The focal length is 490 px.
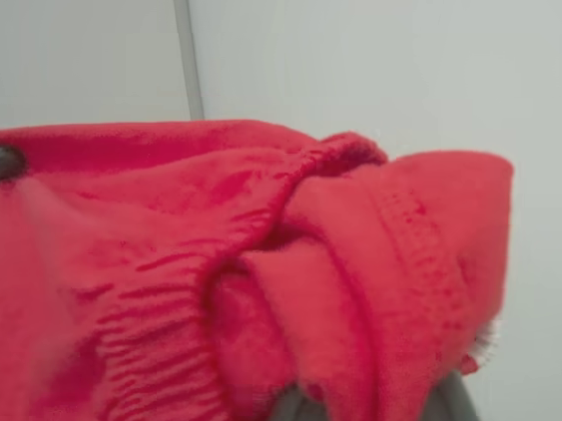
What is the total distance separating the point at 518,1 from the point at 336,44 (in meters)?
0.287

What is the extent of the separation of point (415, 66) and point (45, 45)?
1.804ft

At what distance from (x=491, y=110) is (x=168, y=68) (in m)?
0.591

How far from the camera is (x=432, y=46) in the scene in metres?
0.711

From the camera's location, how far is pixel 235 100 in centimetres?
101.2

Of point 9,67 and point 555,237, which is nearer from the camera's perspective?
point 555,237

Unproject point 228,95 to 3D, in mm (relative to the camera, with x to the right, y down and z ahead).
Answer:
(-93, -215, 1021)

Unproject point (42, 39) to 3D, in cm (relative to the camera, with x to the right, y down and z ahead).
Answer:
(-34.5, -24.6, 83.6)

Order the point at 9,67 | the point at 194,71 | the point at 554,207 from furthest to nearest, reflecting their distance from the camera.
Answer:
the point at 194,71 → the point at 9,67 → the point at 554,207

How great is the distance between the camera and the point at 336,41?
0.827m

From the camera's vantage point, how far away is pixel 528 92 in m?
0.624

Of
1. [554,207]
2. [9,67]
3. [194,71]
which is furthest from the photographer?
[194,71]

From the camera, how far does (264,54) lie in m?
0.942

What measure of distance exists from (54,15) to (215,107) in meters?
0.300

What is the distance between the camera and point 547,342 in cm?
63.8

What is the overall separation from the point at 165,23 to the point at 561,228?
756 millimetres

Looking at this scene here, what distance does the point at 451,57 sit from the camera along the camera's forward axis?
69.3 cm

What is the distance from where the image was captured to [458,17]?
26.76 inches

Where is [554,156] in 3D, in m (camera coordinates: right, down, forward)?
(0.346, -0.072, 0.607)

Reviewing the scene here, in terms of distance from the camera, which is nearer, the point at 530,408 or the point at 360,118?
the point at 530,408

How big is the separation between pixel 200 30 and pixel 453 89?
1.778 feet

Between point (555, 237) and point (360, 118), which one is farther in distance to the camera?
point (360, 118)

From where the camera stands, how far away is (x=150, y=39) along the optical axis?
0.962 m
